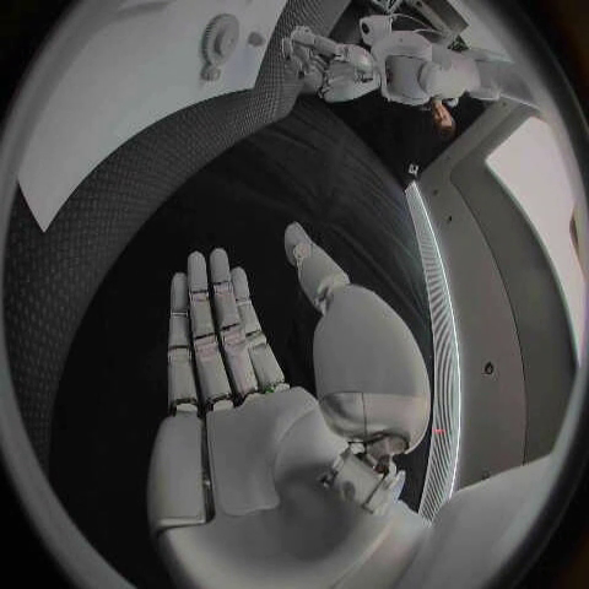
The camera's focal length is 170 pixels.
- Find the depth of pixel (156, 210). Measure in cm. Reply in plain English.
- The estimated depth of pixel (156, 210) from the camera is 21.2 centimetres.
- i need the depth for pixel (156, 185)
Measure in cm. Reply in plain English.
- Measured from the camera, pixel (156, 185) is 18.1 centimetres away.
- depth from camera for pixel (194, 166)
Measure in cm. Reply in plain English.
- In this image, the depth of pixel (194, 166) is roughly 25.1 centimetres.
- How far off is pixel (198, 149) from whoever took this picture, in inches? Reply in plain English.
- The camera is separated from pixel (198, 149) by 9.0 inches.
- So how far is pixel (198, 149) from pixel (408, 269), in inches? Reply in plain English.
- The distance separating pixel (198, 149) and pixel (408, 269) is roughly 60.7 inches.
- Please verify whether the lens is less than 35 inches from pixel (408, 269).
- No
